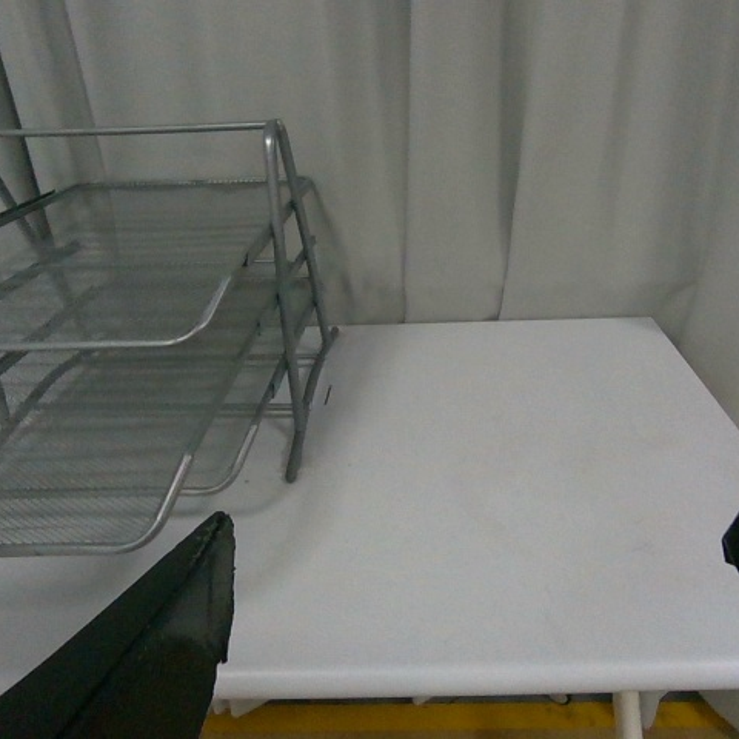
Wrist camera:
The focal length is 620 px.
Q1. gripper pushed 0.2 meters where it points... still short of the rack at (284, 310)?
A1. Yes

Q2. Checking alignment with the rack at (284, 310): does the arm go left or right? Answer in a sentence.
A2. To reach the rack at (284, 310), the hand has to go left.

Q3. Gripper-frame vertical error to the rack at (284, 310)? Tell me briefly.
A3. The gripper should go 0.135 meters down.

